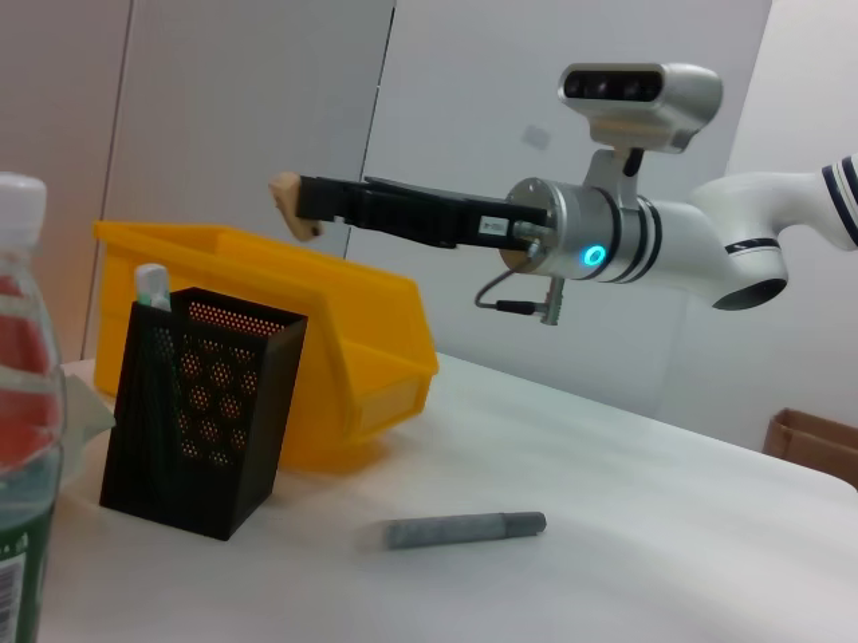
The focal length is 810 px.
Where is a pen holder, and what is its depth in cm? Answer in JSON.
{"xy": [209, 367], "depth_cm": 40.9}
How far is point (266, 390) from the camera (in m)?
0.42
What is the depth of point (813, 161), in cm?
280.6
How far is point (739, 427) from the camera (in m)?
3.04
